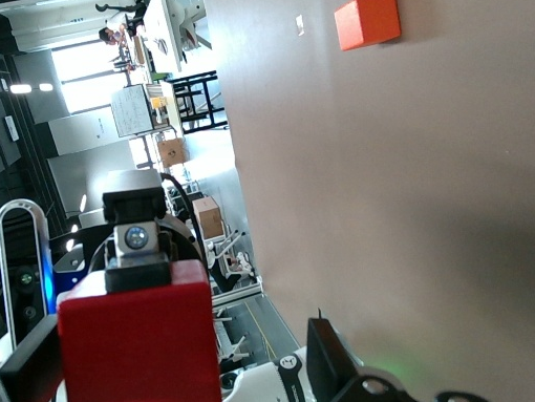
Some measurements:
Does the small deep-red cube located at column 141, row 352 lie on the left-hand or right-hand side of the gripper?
Left

